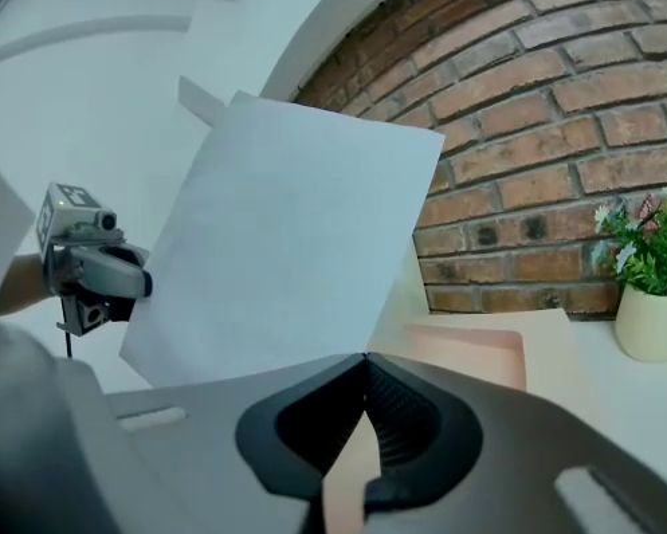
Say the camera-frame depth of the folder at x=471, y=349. Maybe 229 mm.
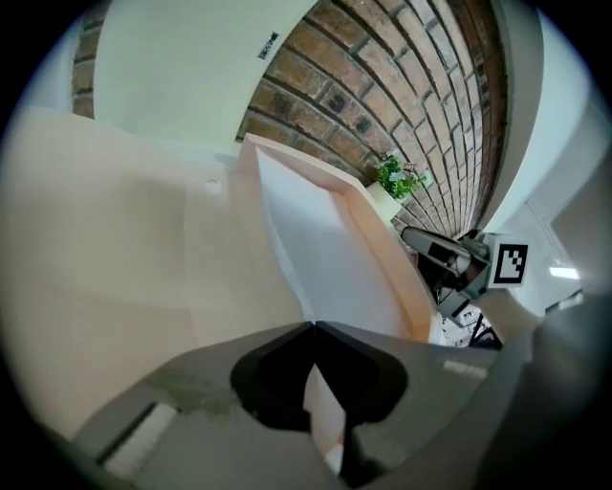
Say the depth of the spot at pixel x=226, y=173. Maybe 154 mm.
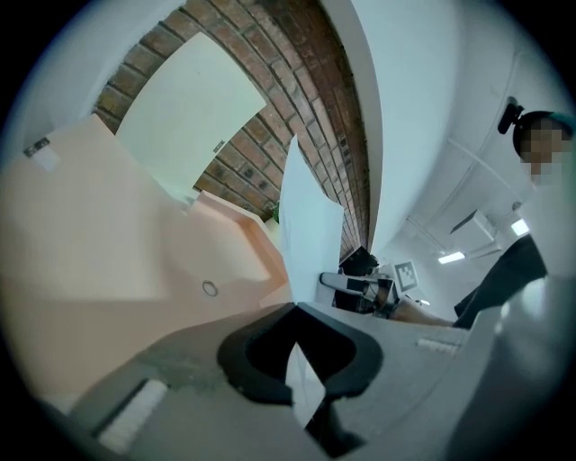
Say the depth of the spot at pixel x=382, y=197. Maybe 889 mm.
